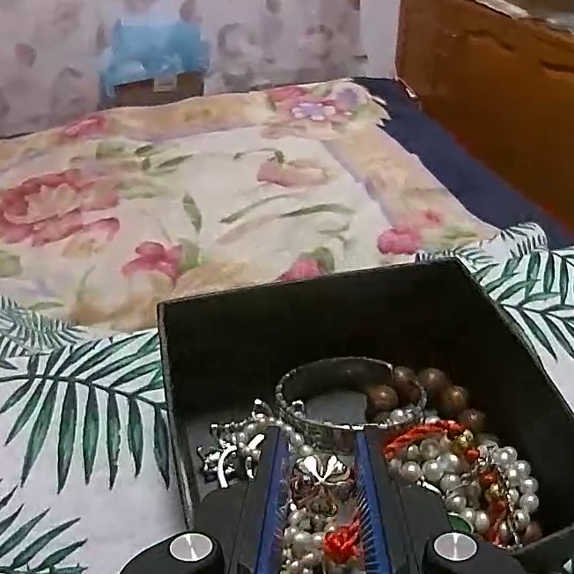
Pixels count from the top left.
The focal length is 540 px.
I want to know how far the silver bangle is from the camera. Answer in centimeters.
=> Approx. 23.3 centimetres.
